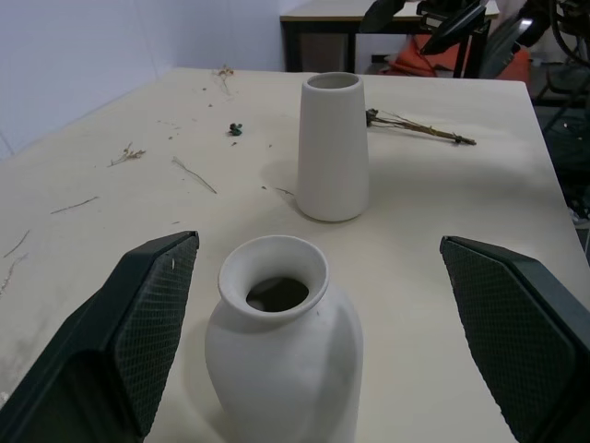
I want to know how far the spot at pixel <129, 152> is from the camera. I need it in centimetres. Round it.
56 cm.
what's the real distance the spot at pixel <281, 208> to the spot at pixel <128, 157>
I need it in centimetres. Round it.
28 cm.
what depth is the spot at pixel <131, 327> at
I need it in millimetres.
63 mm.
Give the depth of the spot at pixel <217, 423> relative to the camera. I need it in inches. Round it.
9 in.
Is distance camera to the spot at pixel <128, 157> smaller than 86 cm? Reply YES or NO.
YES.
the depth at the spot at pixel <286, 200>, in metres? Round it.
0.43 m.
